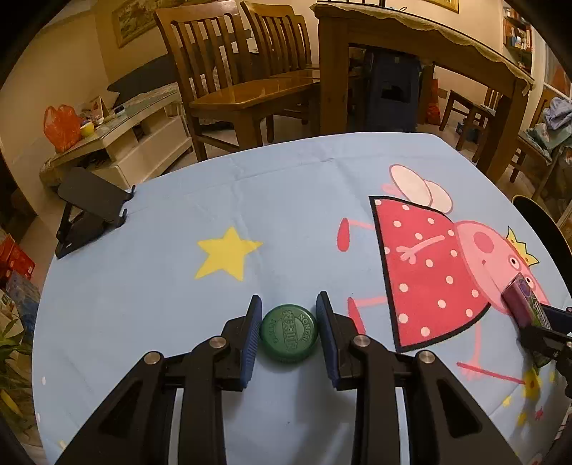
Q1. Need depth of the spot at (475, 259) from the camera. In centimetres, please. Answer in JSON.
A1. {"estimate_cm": 13.2}

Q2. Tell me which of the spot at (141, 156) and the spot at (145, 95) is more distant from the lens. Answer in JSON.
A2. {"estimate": "spot at (145, 95)"}

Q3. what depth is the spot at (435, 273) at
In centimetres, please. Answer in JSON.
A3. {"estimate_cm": 12.8}

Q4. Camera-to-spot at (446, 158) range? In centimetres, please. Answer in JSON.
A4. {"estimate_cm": 23.1}

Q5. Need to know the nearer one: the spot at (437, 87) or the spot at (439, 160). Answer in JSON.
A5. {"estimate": "spot at (439, 160)"}

